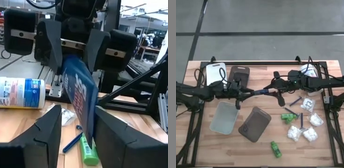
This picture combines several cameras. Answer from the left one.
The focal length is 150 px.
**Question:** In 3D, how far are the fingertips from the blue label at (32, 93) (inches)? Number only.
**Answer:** 16.0

